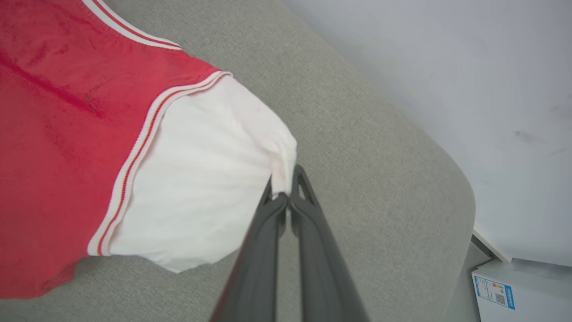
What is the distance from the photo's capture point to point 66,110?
0.188 metres

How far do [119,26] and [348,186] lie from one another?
1.024ft

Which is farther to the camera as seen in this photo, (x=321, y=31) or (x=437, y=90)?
(x=321, y=31)

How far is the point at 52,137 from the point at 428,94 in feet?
1.917

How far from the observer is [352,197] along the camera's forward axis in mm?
274

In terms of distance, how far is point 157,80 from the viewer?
20.6 centimetres

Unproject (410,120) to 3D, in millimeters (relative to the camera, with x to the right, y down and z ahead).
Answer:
(201, -64, 350)

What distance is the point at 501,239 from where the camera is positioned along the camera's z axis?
676mm

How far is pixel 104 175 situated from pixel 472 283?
1079mm

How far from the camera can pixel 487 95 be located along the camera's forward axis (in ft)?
1.256

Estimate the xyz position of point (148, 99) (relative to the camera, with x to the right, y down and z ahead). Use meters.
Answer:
(-0.129, -0.056, 0.199)

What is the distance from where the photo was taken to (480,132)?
1.454 feet

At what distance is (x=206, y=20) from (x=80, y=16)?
12.7 centimetres

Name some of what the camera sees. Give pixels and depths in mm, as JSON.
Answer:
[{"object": "label", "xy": [495, 291], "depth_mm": 662}, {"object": "grey fabric-covered table", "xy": [393, 170], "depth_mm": 305}]

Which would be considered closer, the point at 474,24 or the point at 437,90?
the point at 474,24

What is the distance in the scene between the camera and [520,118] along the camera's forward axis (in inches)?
14.84

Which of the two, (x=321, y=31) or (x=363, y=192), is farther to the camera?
(x=321, y=31)

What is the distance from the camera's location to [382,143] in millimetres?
310
